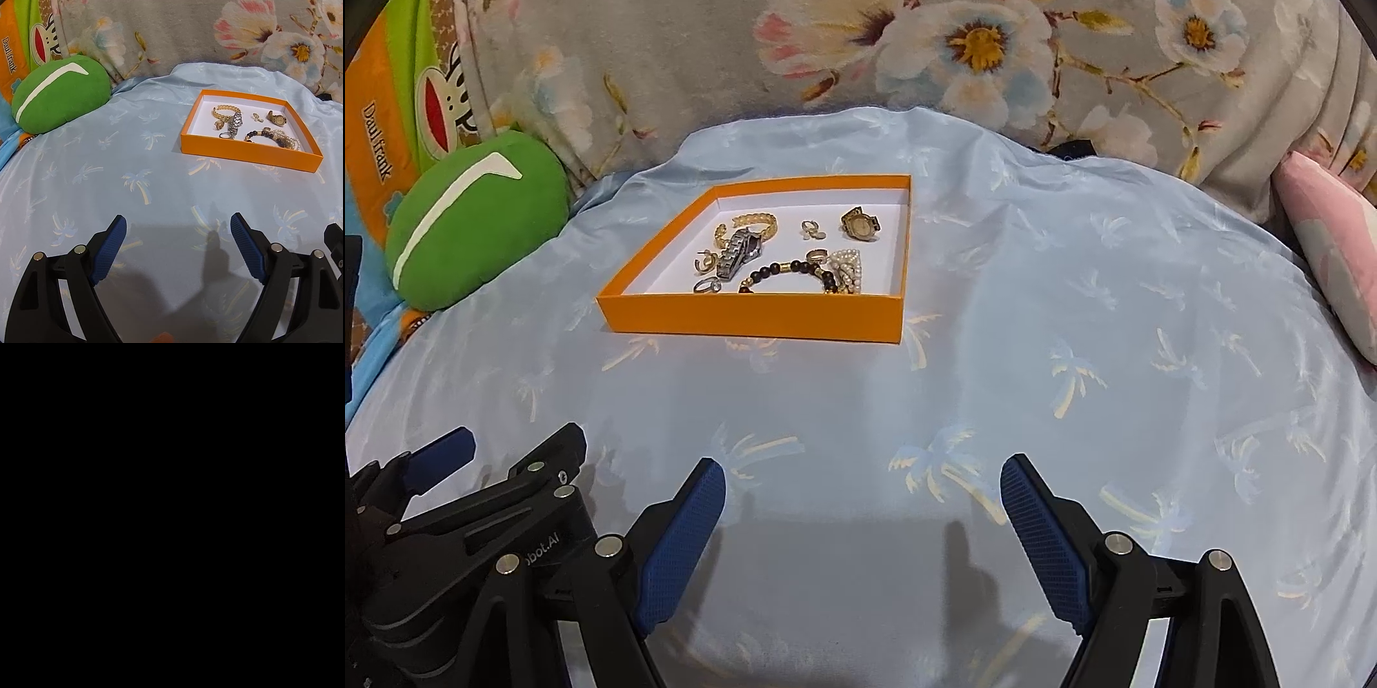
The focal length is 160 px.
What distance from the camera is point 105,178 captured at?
0.658 ft

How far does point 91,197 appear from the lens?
0.585 feet

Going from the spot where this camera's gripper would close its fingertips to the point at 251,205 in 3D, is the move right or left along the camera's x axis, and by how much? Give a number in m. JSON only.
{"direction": "right", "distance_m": 0.078}

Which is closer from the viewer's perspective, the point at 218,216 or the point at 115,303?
the point at 115,303

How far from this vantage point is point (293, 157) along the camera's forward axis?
0.17 meters

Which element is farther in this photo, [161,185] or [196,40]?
[196,40]

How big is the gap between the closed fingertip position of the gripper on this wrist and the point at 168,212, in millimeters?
29

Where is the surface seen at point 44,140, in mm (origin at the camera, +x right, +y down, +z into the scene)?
(-330, -81, 321)

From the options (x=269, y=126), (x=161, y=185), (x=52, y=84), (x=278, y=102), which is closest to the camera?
(x=161, y=185)

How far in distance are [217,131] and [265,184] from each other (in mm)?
126

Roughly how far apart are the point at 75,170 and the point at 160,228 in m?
0.17

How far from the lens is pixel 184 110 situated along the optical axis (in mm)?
320

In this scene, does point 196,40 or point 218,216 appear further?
point 196,40

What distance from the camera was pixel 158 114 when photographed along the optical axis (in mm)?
319

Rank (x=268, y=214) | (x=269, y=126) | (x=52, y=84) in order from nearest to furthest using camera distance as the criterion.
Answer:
(x=268, y=214) → (x=269, y=126) → (x=52, y=84)

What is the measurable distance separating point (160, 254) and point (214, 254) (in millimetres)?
46

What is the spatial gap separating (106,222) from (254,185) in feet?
0.55

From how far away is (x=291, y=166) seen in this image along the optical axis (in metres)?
0.17

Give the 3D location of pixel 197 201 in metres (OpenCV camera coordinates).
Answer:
(0.026, 0.031, 0.163)

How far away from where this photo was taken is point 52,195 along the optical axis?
185 millimetres

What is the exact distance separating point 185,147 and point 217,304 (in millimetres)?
184

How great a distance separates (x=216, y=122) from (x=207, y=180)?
13.6 centimetres

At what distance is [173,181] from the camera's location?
0.611 feet

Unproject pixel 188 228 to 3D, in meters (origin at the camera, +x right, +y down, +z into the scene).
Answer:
(0.015, 0.053, 0.142)

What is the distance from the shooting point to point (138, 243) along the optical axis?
0.14 meters

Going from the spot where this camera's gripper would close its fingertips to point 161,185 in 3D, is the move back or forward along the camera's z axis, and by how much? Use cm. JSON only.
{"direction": "forward", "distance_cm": 5.3}

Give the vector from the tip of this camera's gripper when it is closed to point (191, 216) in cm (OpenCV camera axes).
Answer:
(1.4, 0.9, 2.1)
